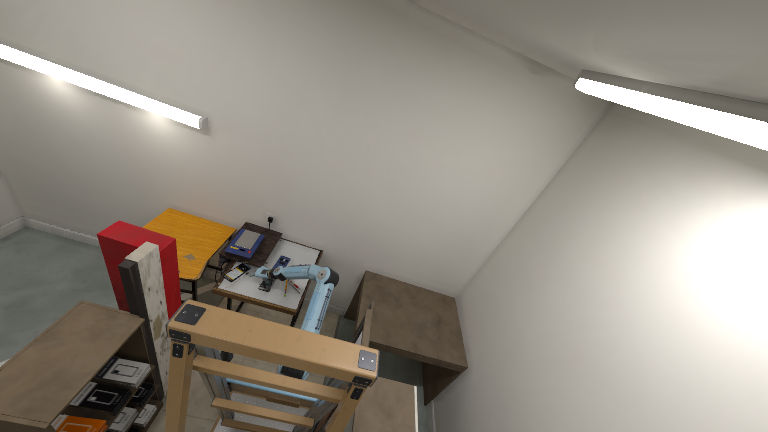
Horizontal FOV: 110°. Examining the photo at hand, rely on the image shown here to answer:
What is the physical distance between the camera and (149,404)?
164.4cm

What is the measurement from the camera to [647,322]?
103.0cm

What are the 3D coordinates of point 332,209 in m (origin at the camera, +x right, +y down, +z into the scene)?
(-0.385, -0.049, 2.029)

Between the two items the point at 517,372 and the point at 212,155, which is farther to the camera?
the point at 212,155

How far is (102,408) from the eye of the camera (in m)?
1.230

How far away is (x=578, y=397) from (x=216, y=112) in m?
2.418

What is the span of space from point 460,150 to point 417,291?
4.113 feet

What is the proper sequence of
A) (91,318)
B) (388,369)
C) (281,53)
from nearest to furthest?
(91,318) → (281,53) → (388,369)

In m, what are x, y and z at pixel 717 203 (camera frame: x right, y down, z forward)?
(1.168, -0.044, 0.950)

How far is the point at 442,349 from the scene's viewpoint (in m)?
1.978

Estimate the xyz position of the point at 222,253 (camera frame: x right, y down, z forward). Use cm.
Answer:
(-109.1, 25.3, 183.3)

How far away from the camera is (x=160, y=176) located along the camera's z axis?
1.963 metres

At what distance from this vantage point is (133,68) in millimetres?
1573

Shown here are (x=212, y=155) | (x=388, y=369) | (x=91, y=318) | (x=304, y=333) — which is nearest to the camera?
(x=304, y=333)

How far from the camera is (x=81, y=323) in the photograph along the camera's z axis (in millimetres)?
1121

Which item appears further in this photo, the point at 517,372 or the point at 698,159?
the point at 517,372

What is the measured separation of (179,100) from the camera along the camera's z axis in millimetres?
1657

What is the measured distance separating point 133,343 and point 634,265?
2335mm

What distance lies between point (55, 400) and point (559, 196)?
2448mm

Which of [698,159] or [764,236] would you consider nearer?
[764,236]

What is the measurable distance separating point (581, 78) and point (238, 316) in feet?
4.523

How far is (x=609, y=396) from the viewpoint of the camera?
42.07 inches

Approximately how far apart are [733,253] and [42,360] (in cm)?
241.4
